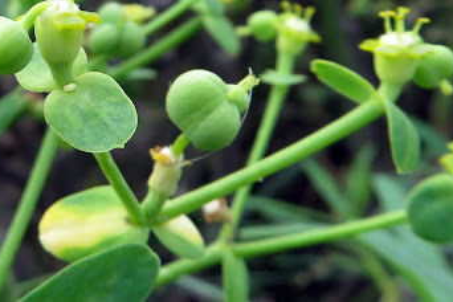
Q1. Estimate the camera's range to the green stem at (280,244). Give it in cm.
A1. 9.3 centimeters

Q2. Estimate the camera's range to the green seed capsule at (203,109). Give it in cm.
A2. 7.9 centimeters

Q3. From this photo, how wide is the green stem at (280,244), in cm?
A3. 0.1 centimeters

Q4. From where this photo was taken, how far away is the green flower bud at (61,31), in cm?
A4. 7.2 centimeters

